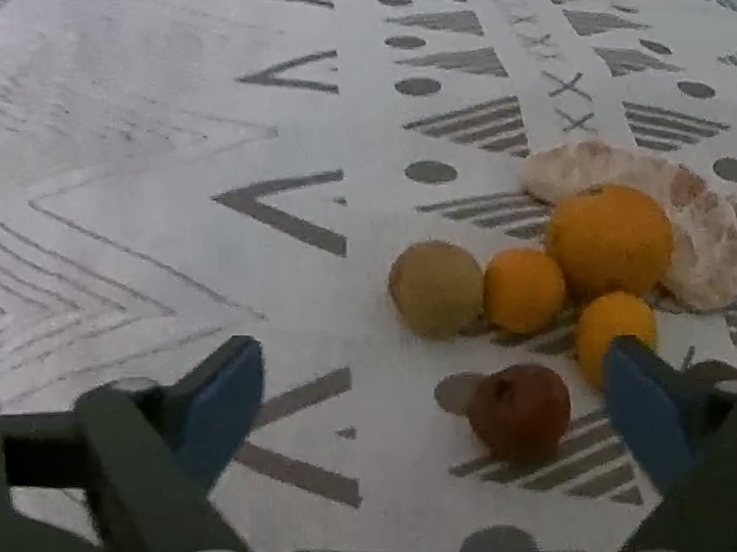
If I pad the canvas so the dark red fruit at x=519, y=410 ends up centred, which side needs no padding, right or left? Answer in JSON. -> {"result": "left"}
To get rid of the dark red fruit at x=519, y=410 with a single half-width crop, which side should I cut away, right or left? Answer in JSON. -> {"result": "right"}
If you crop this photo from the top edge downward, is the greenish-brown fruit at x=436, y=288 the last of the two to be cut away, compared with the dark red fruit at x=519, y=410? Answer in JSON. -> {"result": "no"}
